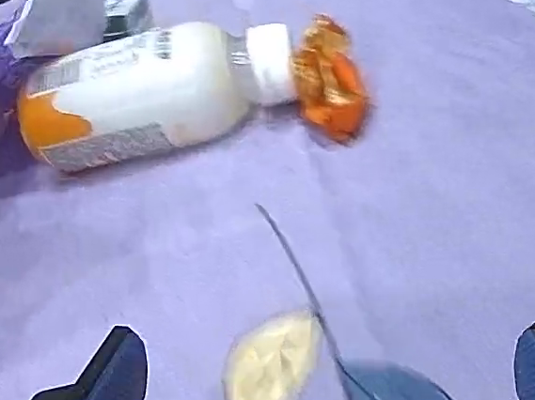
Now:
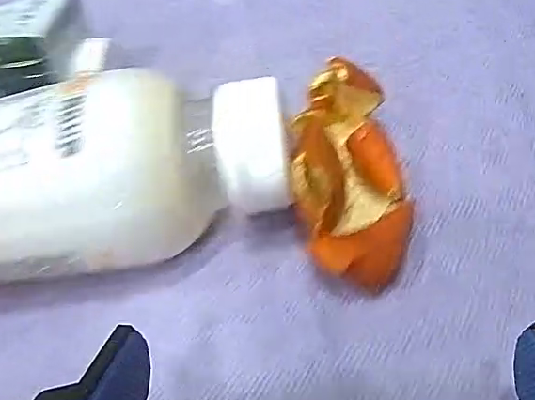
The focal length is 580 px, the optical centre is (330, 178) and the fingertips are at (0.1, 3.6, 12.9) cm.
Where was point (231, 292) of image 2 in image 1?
[259, 151]
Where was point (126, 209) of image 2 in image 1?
[197, 92]
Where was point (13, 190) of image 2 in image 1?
[126, 83]
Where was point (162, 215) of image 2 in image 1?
[219, 95]
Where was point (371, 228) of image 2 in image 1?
[340, 105]
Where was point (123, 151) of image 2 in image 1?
[197, 58]
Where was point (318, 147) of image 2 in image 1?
[310, 61]
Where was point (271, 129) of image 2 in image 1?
[281, 46]
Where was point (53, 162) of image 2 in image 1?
[154, 62]
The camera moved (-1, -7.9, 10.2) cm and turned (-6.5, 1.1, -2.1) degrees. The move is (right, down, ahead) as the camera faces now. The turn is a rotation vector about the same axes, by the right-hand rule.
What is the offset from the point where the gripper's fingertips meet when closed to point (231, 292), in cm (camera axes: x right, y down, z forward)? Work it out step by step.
In image 1: (259, 151)
Lens distortion: small
Without the rotation = (259, 151) rotated by (6.5, -1.1, 2.1) degrees = (249, 81)
Disparity in y = 81 − 292 = -211 px
Pixels from centre = 81 − 178 = -97 px
Depth = (focal length × move down − pixels from centre × move ahead) / disparity = (580 × (-7.9) − (-97) × 10.2) / (-211) = (-4582 − (-989.4)) / (-211) = -3592.6 / (-211) = 17.0 cm
Right of the camera = (x − centre x) × depth / focal length = (231 − 330) × 17.0 / 580 = -2.9 cm
Down from the camera = (y − centre y) × depth / focal length = (292 − 178) × 17.0 / 580 = 3.3 cm
Offset = (right, down, depth) − fingertips = (-2.9, 3.3, 17.0) − (0.1, 3.6, 12.9) = (-3.0, -0.3, 4.1) cm
Would the fingertips close on that exact spot? no
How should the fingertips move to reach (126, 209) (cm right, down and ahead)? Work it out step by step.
In image 1: (197, 92)
Lens distortion: small
Without the rotation = (197, 92) rotated by (6.5, -1.1, 2.1) degrees = (186, 18)
Disparity in y = 18 − 209 = -191 px
Pixels from centre = 18 − 178 = -160 px
Depth = (focal length × move down − pixels from centre × move ahead) / disparity = (580 × (-7.9) − (-160) × 10.2) / (-191) = (-4582 − (-1632)) / (-191) = -2950 / (-191) = 15.4 cm
Right of the camera ≈ -5.7 cm
Down from the camera ≈ 0.9 cm
Offset = (right, down, depth) − fingertips = (-5.7, 0.9, 15.4) − (0.1, 3.6, 12.9) = (-5.8, -2.7, 2.5) cm
Would the fingertips close on that exact spot? no
